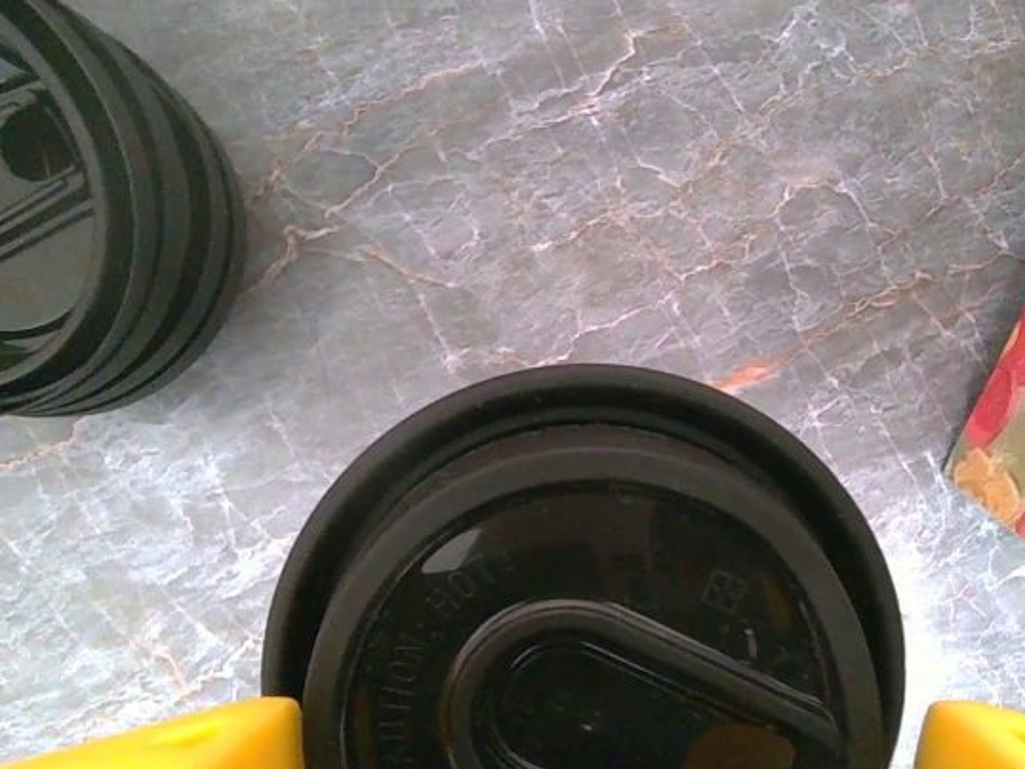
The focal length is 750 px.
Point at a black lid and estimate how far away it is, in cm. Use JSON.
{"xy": [591, 693], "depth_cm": 9.6}
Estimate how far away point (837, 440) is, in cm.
21.4
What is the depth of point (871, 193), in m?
0.21
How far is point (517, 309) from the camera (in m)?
0.21
